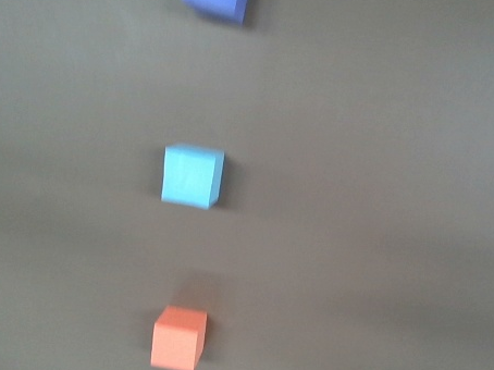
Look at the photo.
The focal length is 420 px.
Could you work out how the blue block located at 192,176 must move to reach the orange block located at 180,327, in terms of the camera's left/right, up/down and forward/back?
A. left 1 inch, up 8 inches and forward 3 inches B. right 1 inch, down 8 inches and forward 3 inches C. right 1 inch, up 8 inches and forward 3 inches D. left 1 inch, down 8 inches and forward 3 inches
D
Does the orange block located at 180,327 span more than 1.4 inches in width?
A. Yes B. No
A
